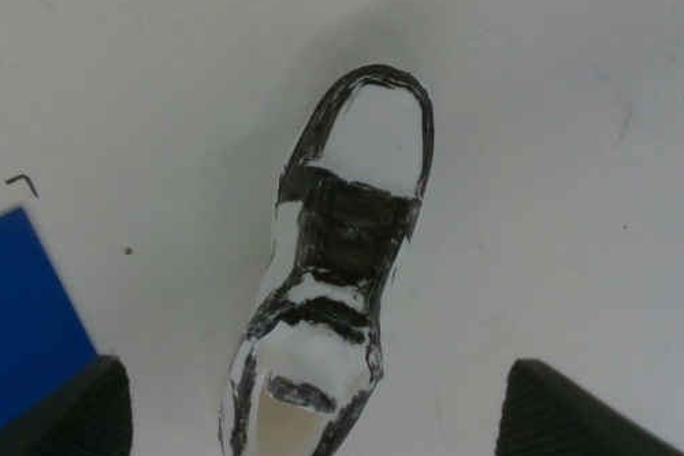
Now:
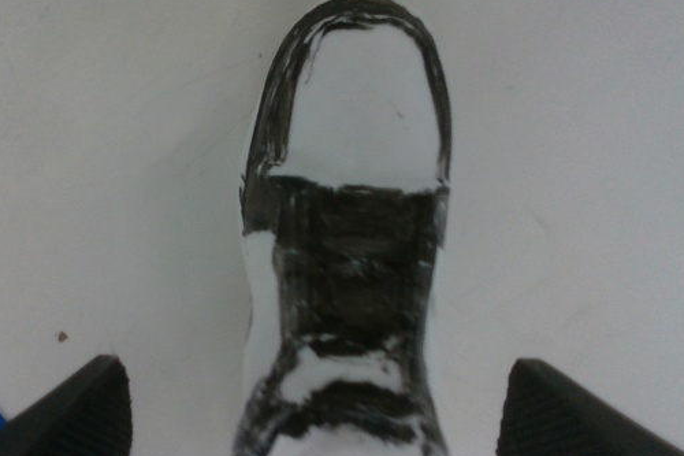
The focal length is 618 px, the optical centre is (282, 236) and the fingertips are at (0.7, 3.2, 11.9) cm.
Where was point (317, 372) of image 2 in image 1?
[312, 289]
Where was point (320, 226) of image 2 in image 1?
[334, 203]
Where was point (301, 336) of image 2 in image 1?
[307, 266]
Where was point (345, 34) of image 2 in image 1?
[376, 88]
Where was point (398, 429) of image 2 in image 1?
[355, 333]
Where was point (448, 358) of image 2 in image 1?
[395, 329]
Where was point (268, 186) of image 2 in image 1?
[305, 173]
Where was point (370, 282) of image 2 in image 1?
[357, 245]
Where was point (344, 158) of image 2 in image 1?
[358, 164]
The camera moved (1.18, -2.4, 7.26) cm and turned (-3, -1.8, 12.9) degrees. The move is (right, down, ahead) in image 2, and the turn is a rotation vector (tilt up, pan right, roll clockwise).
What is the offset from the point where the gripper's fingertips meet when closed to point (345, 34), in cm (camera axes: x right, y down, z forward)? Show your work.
In image 1: (376, 88)
Lens distortion: small
Without the rotation = (376, 88) rotated by (3, 1.8, -12.9) degrees = (357, 33)
Disparity in x = 357 - 345 = 12 px
Pixels from centre = 357 - 282 = 75 px
Depth = (focal length * move right - pixels from centre * move ahead) / disparity = (618 * 1.18 - 75 * 7.26) / 12 = (729.24 - 544.5) / 12 = 184.74 / 12 = 15.4 cm
Right of the camera = (x - centre x) * depth / focal length = (345 - 282) * 15.4 / 618 = 1.6 cm
Down from the camera = (y - centre y) * depth / focal length = (34 - 236) * 15.4 / 618 = -5.0 cm
Offset = (right, down, depth) - fingertips = (1.6, -5.0, 15.4) - (0.7, 3.2, 11.9) = (0.9, -8.2, 3.5) cm
Would closing now pinch that exact spot? no
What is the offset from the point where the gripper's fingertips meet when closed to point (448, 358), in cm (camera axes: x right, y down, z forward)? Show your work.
In image 1: (395, 329)
Lens distortion: small
Without the rotation = (395, 329) rotated by (3, 1.8, -12.9) degrees = (429, 267)
Disparity in y = 267 - 358 = -91 px
Pixels from centre = 267 - 236 = 31 px
Depth = (focal length * move down - pixels from centre * move ahead) / disparity = (618 * (-2.4) - 31 * 7.26) / (-91) = (-1483.2 - 225.06) / (-91) = -1708.26 / (-91) = 18.8 cm
Right of the camera = (x - centre x) * depth / focal length = (448 - 282) * 18.8 / 618 = 5.0 cm
Down from the camera = (y - centre y) * depth / focal length = (358 - 236) * 18.8 / 618 = 3.7 cm
Offset = (right, down, depth) - fingertips = (5.0, 3.7, 18.8) - (0.7, 3.2, 11.9) = (4.3, 0.5, 6.9) cm
Would closing now pinch that exact spot? no
